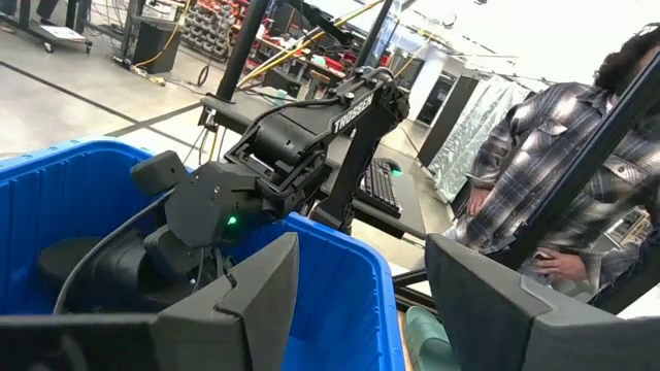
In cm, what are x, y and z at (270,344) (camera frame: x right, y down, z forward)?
(-1.4, 3.4, 7.3)

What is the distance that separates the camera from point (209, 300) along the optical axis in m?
0.06

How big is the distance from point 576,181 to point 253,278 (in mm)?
672

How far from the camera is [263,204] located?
0.34 metres

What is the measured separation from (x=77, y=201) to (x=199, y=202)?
23.5 cm

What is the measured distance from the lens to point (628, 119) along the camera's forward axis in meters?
0.52

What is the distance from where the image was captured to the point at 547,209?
24.02 inches

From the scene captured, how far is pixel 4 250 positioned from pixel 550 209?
782mm

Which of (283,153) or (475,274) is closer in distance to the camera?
(475,274)

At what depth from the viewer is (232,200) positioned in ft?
0.98

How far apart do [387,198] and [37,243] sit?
2.698ft

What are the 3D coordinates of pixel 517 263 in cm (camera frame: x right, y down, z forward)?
(37.1, 15.1, 66.8)

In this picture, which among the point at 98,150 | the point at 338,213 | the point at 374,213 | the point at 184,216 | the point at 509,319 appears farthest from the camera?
the point at 374,213

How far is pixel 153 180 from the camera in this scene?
0.36 metres

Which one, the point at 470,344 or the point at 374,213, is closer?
the point at 470,344

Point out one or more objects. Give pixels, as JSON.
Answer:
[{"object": "plaid shirt", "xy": [557, 155]}]

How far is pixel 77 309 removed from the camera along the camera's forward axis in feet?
1.10

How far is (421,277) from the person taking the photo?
669mm
